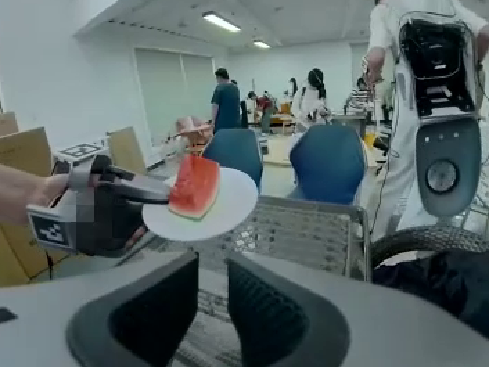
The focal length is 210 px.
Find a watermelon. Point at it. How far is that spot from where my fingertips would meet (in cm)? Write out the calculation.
Where the fingertips would meet: pixel (201, 253), depth ≈ 10.7 cm
Watermelon: pixel (196, 186), depth ≈ 25.0 cm
Ahead = object depth - fingertip depth = 25.0 - 10.7 = 14.3 cm
Right of the fingertips ≈ -1.6 cm
Down from the fingertips ≈ -1.5 cm
Total distance = √(ahead² + right² + down²) = √(14.3² + (-1.6)² + (-1.5)²) = 14.5 cm
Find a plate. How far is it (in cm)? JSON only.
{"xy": [216, 211], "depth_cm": 24.7}
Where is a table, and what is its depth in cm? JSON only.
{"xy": [306, 229], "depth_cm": 60.5}
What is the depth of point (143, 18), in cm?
340.5
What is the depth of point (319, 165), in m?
1.19
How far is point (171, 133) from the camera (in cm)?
498.7
